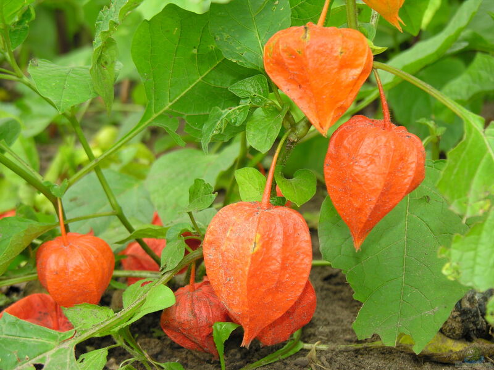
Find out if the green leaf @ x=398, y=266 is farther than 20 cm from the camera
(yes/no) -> yes
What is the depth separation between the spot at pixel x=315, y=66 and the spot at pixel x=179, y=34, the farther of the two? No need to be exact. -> 9 cm
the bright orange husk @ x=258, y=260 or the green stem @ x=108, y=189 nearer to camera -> the bright orange husk
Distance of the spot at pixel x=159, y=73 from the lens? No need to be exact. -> 44 cm
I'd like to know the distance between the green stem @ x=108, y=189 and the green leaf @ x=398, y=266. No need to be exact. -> 16 cm
